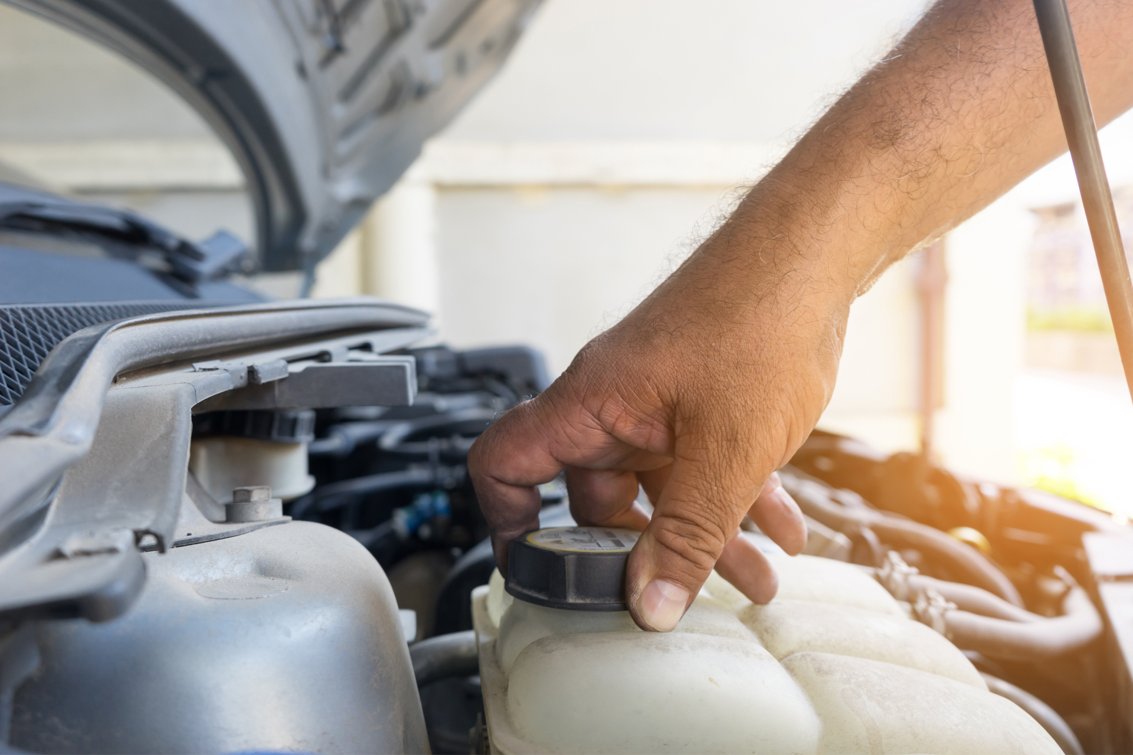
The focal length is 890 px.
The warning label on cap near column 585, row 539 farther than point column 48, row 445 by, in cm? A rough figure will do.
16 cm
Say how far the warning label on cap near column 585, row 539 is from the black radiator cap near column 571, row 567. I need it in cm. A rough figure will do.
4 cm
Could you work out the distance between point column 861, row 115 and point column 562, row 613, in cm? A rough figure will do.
27 cm
